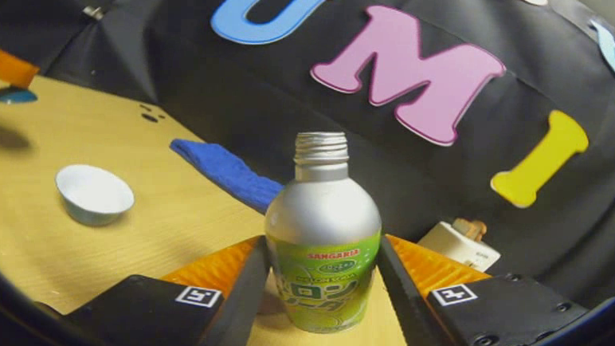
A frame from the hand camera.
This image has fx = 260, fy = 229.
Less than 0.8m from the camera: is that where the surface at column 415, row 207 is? yes
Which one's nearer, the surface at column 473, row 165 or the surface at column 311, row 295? the surface at column 311, row 295
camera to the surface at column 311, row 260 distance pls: 0.117m
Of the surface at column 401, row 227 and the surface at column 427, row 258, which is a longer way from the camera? the surface at column 401, row 227
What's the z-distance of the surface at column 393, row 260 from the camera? 0.118m
